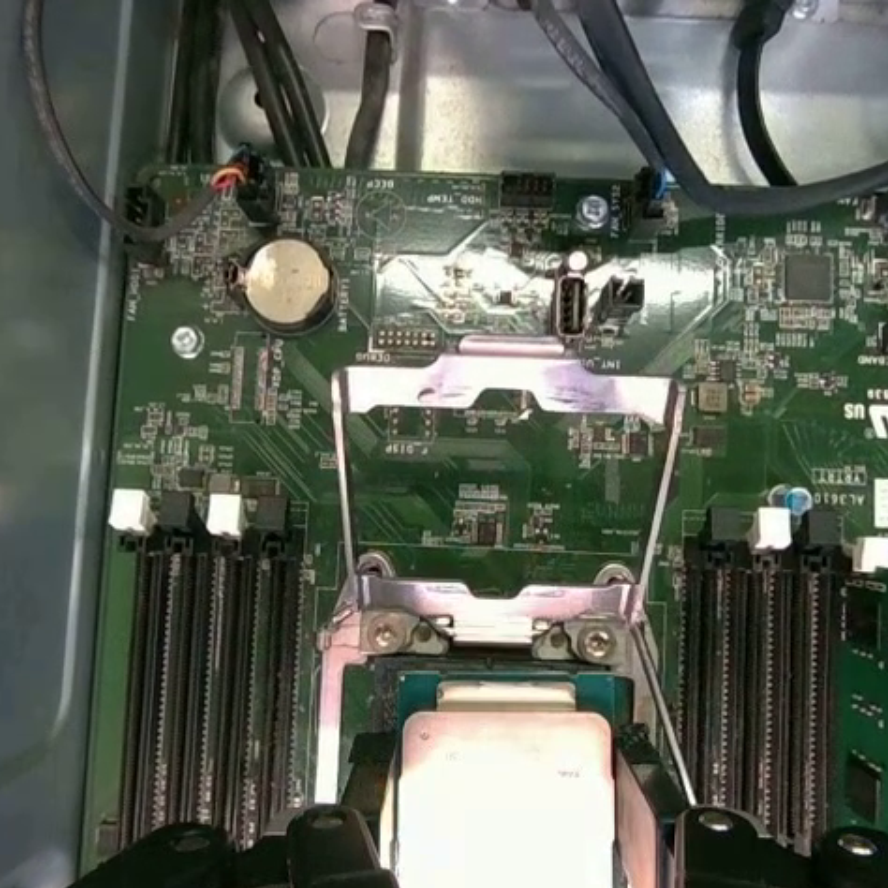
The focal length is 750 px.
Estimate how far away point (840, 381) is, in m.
0.174
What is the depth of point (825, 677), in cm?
16.3
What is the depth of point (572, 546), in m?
0.171
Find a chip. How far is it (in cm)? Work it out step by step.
Location: (808, 270)
Opposite edges: (784, 279), (832, 279)
Span in the image = 832 - 784 = 48 px
Real span ~ 1.2 cm
Distance from the camera = focal length * real span / span in the image = 750 * 1.2 / 48 = 18.8 cm
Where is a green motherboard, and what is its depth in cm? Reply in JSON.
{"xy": [825, 716], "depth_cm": 16.2}
